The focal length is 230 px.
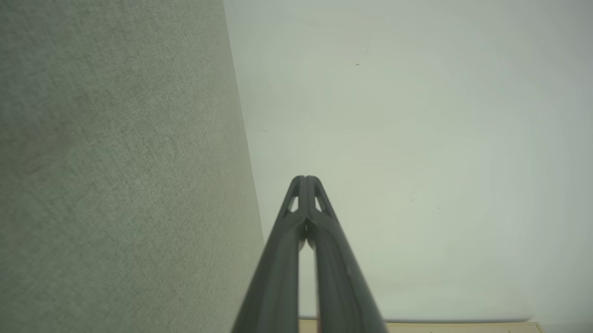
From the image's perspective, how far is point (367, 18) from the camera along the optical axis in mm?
471

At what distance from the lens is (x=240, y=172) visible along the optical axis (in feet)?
1.264

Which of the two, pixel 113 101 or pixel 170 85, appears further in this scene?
pixel 170 85

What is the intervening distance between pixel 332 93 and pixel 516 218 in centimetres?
84.3

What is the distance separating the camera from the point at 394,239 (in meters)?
0.882

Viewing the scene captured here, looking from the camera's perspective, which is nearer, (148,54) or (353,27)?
(148,54)

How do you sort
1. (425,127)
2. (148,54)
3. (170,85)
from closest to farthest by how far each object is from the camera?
(148,54) → (170,85) → (425,127)

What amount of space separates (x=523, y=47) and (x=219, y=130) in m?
0.678

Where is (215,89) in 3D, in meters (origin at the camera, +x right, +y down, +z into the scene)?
(-0.098, -0.084, 0.271)

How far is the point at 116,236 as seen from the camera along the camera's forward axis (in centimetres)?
14.1

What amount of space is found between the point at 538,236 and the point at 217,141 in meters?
1.088

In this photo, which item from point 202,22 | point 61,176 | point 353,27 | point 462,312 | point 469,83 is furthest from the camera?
point 462,312

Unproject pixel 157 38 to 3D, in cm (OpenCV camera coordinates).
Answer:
(-10.5, -9.2, 16.7)

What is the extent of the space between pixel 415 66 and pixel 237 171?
1.538ft

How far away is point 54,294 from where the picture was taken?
0.107 meters

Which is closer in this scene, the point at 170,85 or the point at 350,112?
the point at 170,85

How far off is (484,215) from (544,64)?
20.79 inches

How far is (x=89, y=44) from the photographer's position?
116mm

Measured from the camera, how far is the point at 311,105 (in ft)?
1.923

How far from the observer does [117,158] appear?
0.456 feet

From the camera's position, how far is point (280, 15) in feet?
1.550

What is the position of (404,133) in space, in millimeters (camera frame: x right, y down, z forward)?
(299, -72, 624)

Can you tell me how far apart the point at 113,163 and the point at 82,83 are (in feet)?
0.156
